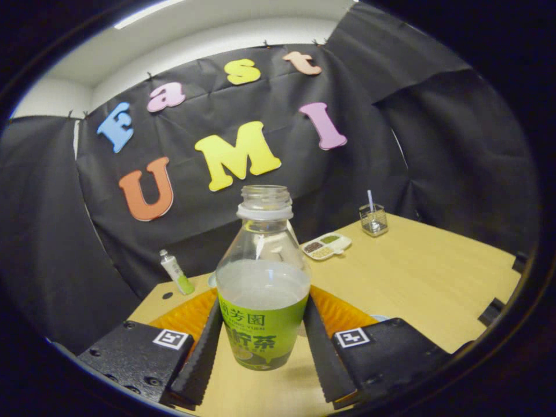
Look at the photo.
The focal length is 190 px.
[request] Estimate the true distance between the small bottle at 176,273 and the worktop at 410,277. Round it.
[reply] 72 centimeters
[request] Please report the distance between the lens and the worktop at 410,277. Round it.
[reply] 32 centimeters
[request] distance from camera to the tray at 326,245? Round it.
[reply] 65 centimeters
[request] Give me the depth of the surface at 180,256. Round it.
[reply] 78 centimeters
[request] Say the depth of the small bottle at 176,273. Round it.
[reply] 55 centimeters
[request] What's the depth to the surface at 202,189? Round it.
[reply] 80 centimeters
